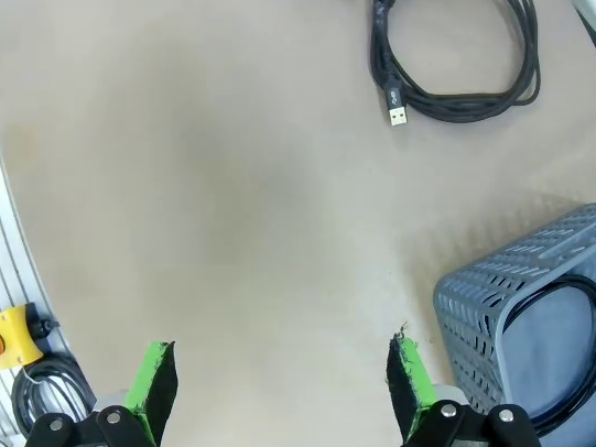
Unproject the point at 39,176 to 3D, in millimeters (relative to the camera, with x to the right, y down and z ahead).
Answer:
(-227, -43, 297)

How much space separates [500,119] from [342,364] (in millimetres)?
249

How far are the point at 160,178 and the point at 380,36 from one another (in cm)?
20.9

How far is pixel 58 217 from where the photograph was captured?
29.9 cm

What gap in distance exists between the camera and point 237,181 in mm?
303

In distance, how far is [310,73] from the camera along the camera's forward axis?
30.3cm

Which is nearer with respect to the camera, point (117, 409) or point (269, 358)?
point (117, 409)

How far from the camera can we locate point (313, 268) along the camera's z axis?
0.30 metres

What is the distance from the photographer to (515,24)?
0.31m

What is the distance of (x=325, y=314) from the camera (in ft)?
1.00

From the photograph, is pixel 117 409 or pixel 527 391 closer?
pixel 117 409

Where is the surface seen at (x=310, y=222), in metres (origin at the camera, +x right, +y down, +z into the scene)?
(0.009, 0.000, 0.305)

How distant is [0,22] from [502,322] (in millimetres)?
501

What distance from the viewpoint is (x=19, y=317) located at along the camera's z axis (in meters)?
0.40

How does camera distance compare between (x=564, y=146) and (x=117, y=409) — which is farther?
(x=564, y=146)

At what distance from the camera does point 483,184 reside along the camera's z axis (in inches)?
12.16

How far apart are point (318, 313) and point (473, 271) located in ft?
0.41

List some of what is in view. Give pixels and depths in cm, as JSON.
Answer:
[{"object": "yellow emergency-stop box", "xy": [4, 340], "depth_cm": 38.4}]
